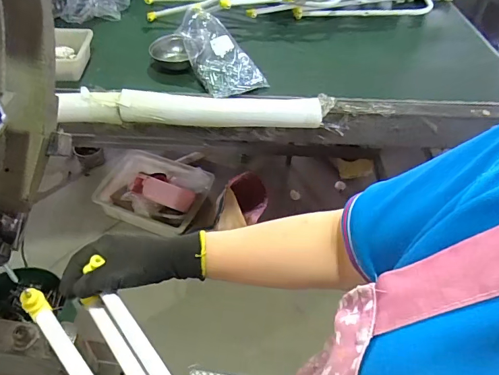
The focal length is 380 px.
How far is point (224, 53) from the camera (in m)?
0.929
